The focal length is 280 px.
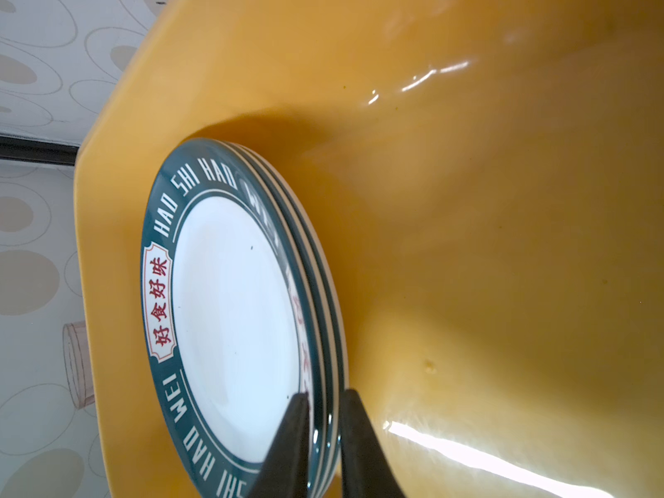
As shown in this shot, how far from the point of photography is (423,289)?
113mm

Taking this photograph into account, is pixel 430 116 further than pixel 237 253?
No

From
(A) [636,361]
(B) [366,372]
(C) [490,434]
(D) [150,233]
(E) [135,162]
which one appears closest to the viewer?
(A) [636,361]

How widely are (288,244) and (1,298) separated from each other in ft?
2.144

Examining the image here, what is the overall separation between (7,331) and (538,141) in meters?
0.736

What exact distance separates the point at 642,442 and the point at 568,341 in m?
0.028

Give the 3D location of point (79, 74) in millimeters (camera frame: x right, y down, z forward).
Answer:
(-324, -208, 346)

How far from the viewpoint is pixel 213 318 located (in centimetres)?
18.6

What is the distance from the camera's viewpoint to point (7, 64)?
1.037 feet

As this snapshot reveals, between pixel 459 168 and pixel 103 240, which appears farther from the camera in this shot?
pixel 103 240

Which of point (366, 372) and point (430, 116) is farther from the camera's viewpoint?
point (366, 372)

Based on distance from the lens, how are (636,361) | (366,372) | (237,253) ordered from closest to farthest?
(636,361)
(366,372)
(237,253)

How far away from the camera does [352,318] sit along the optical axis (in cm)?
13.5

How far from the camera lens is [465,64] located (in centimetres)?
9.3

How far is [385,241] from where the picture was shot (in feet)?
0.396

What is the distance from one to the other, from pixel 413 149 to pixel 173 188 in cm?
14.3

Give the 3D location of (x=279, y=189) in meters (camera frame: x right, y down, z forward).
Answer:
(-0.022, -0.023, 0.114)

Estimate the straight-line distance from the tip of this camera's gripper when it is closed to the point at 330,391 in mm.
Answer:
5

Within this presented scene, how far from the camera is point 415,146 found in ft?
0.357

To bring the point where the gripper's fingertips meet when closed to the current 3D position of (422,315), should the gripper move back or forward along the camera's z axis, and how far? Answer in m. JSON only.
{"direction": "forward", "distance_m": 0.019}

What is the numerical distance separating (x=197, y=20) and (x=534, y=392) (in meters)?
0.153

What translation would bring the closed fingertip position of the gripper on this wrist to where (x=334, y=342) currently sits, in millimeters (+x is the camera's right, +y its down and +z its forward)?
(4, -18, 6)

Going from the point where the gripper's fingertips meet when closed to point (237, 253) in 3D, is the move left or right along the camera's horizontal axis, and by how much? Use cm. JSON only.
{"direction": "left", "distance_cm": 4.9}

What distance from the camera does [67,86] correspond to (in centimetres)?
36.4

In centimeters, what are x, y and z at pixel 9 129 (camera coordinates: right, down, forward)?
(-52.5, -18.2, 43.9)

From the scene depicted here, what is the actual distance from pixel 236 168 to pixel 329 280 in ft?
0.195

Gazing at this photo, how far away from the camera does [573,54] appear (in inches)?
3.08
